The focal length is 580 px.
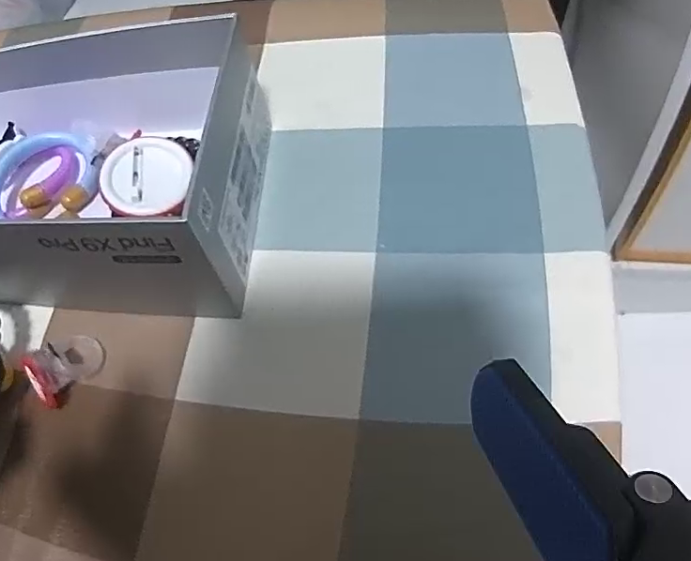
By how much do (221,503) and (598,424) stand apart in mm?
125

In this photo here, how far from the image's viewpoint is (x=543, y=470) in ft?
0.284

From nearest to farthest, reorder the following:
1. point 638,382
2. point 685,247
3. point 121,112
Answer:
point 121,112
point 685,247
point 638,382

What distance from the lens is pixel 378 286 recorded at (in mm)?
210

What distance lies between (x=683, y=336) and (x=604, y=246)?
533 millimetres

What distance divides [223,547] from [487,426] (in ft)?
0.345

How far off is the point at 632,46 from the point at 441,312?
33.9cm

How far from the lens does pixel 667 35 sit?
32.7cm

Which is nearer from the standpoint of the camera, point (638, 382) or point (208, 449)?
point (208, 449)

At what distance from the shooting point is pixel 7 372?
0.201 meters

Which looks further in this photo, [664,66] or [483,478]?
[664,66]

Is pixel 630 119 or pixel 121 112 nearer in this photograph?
pixel 121 112

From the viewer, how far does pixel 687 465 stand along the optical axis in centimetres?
55.6

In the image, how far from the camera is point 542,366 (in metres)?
0.188

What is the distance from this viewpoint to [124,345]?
20.7cm

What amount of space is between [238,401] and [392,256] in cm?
7.7

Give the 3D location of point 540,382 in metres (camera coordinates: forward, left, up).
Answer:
(0.185, -0.066, -0.035)

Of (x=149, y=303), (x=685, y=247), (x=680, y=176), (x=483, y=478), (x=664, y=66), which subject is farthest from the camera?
(x=685, y=247)

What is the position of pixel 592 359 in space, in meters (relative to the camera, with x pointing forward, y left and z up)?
(0.186, -0.086, -0.029)

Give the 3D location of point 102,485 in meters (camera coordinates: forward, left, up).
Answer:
(0.181, 0.081, -0.075)

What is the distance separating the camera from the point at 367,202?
0.228 m

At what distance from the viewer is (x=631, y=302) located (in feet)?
2.025

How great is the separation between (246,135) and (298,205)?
0.117 feet
